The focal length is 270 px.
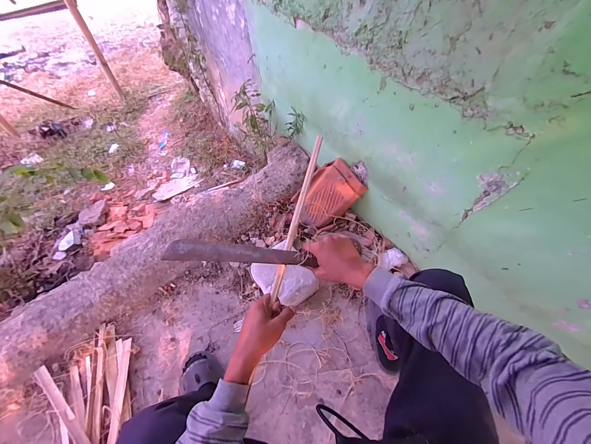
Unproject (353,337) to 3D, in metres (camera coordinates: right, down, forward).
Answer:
(0.213, 0.424, 0.984)

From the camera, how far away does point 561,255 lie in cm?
61.6

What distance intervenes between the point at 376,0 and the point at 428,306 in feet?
2.458

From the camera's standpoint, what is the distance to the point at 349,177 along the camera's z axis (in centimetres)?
109.7

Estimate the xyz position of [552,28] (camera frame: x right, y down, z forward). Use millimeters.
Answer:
(440, -331, 458)

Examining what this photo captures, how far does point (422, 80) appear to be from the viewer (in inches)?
26.88

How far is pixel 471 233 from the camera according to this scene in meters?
0.783

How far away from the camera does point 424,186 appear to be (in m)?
0.847

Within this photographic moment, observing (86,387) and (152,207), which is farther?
(152,207)

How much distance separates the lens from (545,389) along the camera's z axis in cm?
31.4

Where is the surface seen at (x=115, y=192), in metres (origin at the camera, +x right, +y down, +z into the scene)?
(-1.372, -0.228, 2.038)

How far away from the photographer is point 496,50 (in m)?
0.533

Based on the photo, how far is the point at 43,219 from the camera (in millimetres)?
1859

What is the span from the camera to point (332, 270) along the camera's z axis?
0.526m

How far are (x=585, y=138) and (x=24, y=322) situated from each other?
1636mm

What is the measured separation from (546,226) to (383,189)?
0.479m

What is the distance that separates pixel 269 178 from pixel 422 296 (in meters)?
1.010

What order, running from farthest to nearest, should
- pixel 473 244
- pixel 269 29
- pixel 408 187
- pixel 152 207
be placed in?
1. pixel 152 207
2. pixel 269 29
3. pixel 408 187
4. pixel 473 244

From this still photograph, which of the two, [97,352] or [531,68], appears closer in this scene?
[531,68]

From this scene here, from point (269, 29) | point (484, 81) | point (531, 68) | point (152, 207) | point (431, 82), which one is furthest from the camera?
point (152, 207)

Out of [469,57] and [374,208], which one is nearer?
[469,57]

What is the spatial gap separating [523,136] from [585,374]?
45.9 centimetres

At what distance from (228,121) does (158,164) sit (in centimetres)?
70.5
